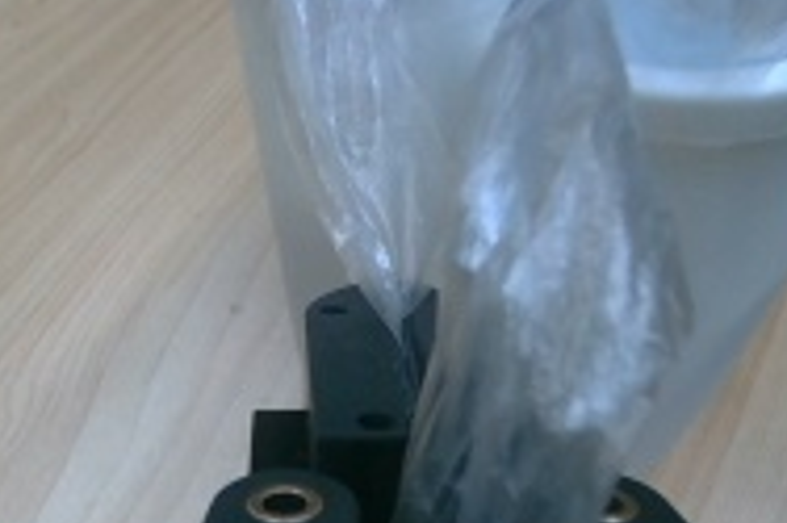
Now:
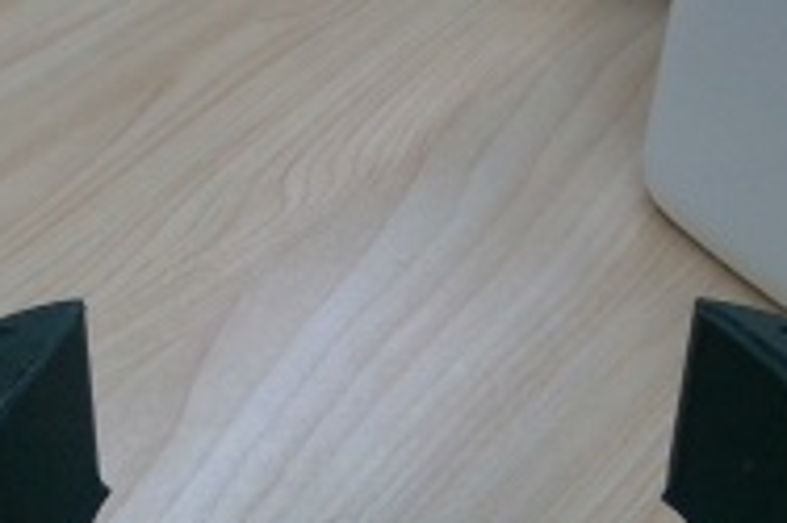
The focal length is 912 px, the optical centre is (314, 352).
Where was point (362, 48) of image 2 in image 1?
[33, 251]
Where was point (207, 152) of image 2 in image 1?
out of view
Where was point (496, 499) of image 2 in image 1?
out of view
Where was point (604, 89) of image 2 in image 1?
[274, 268]
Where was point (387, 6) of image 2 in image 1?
[57, 196]
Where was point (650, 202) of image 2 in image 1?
hidden
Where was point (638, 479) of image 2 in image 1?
out of view
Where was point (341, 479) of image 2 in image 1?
out of view
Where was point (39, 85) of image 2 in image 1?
out of view
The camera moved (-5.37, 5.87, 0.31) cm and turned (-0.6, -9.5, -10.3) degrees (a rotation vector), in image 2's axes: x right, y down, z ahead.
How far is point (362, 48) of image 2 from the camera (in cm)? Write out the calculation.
In image 1: (33, 251)
Lens distortion: small
Corrected for the turn = (33, 251) rotated by (0.6, 9.5, 10.3) degrees = (213, 211)
Parallax in y = 211 − 48 = 163 px
Pixels from centre = 211 − 352 = -141 px
Depth = (focal length × move down − pixels from centre × move ahead) / parallax = (912 × 5.87 − (-141) × 0.31) / 163 = (5353.44 − (-43.71)) / 163 = 5397.15 / 163 = 33.1 cm
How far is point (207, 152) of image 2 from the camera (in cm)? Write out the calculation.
In image 1: out of view, so can't triangulate
Estimated depth ≈ 30.0 cm
